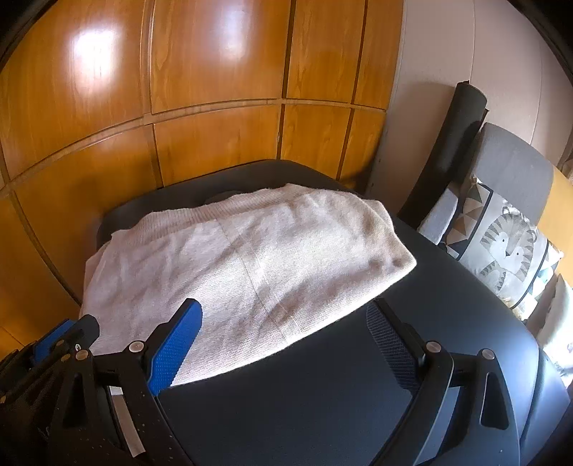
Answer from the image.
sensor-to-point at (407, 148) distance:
38.9 inches
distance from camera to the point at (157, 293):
8.8 inches
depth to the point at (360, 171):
43.2 inches
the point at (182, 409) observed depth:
6.2 inches
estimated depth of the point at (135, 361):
2.3 inches
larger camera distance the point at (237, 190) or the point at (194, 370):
The point at (237, 190)
